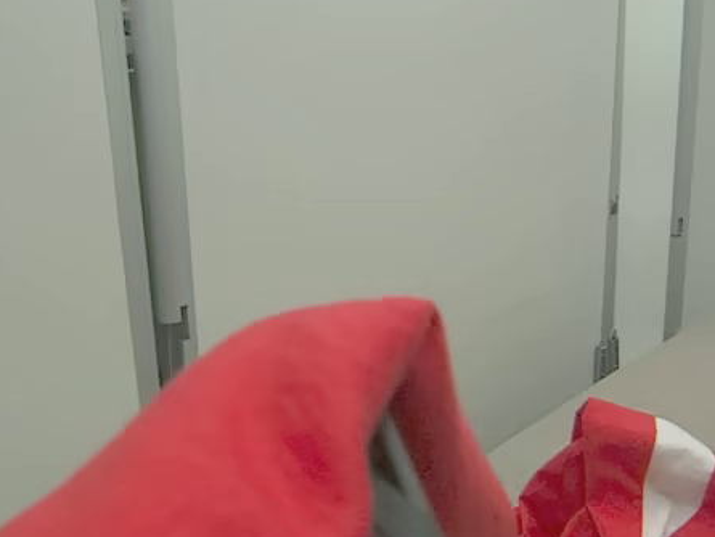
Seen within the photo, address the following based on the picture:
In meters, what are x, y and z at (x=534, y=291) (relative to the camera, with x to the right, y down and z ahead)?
(0.295, 0.041, 1.314)

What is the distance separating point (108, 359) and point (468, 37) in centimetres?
65.4

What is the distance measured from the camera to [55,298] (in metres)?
0.651

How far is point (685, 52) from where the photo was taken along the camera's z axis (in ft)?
4.268

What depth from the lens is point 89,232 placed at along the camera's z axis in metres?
0.673

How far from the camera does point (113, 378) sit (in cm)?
70.6

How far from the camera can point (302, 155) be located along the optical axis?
0.861m

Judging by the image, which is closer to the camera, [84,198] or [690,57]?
[84,198]

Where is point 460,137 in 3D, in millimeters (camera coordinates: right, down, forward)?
(141, -176, 1084)

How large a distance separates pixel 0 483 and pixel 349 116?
1.738 ft

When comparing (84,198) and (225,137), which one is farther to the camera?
(225,137)

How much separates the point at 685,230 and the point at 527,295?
0.302 meters

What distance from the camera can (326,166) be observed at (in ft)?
2.923

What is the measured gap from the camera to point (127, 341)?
714 mm

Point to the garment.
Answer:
(203, 531)

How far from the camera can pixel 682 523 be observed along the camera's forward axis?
0.464 metres

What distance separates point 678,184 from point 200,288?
2.999 ft

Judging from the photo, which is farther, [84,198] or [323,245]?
[323,245]
